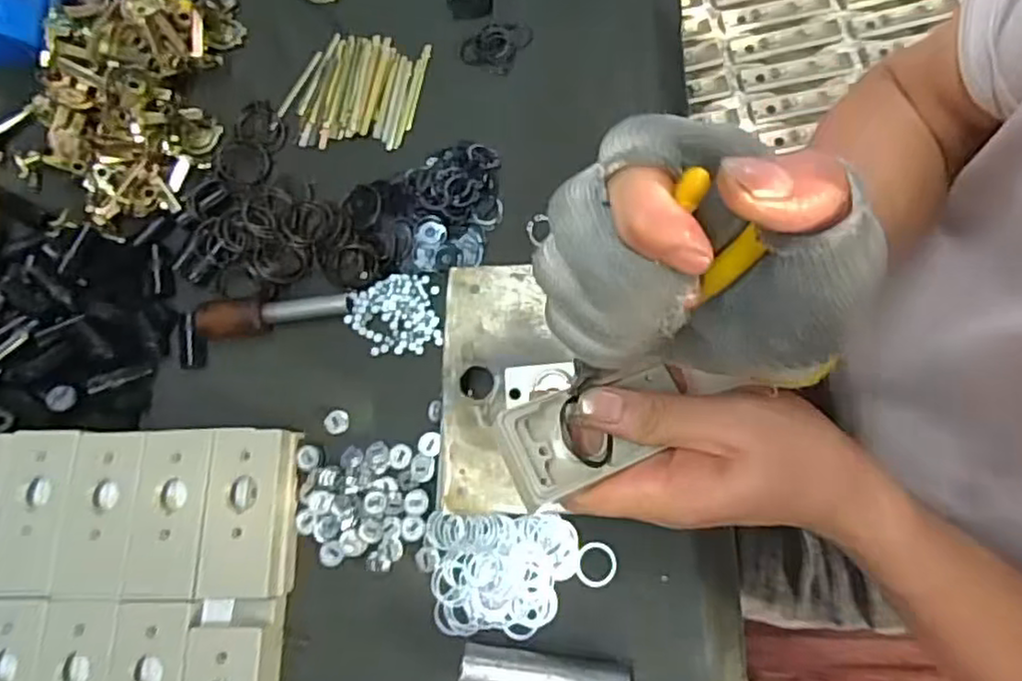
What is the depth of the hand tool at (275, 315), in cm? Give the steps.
Edges: (190, 320), (348, 311)
Physical size across the line of sight ≈ 10.3 cm
Size in the image = √((348 - 190)² + (320 - 311)²) = 158 px
Focal length ≈ 680 px
Distance from the camera = focal length × physical size / size in the image = 680 × 10.3 / 158 = 44.3 cm
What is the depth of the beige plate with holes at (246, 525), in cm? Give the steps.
Edges: (253, 429), (240, 600)
Physical size across the line of sight ≈ 10.3 cm
Size in the image = √((253 - 240)² + (600 - 429)²) = 171 px
Distance from the camera = focal length × physical size / size in the image = 680 × 10.3 / 171 = 41.0 cm
